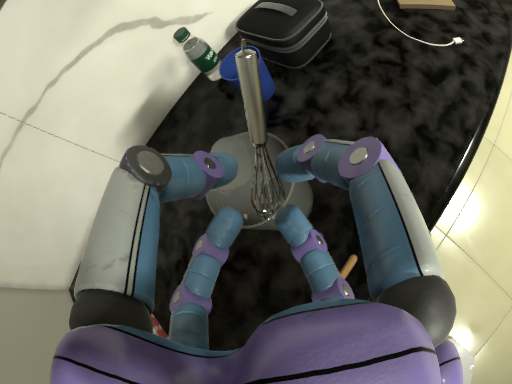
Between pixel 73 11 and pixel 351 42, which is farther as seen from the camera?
pixel 351 42

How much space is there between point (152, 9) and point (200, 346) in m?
0.586

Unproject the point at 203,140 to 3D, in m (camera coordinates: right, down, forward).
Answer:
(-0.116, -0.114, 0.526)

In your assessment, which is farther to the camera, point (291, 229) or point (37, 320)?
point (37, 320)

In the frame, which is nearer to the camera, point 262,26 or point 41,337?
point 262,26

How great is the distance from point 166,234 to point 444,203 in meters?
0.538

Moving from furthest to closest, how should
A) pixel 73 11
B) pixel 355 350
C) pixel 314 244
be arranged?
pixel 73 11 > pixel 314 244 > pixel 355 350

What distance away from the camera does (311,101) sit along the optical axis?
43.7cm

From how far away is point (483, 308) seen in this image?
2.438 ft

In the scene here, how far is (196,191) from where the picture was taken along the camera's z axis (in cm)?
11.8

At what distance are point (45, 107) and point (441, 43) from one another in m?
0.834

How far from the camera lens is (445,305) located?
0.133 feet

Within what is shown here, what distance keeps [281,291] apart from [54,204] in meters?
0.597

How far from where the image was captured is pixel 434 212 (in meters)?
0.307

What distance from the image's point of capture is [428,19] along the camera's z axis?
35.9cm

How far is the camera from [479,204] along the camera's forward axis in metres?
0.874

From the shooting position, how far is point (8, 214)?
0.391 meters

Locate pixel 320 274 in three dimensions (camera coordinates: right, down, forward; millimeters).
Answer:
(42, 54, 151)

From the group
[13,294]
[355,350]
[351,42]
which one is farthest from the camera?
[13,294]

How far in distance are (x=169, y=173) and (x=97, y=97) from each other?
51.0 centimetres

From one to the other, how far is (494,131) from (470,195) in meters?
0.434

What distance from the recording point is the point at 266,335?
0.031 meters

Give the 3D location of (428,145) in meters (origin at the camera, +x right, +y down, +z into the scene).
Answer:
(0.283, -0.076, 0.329)
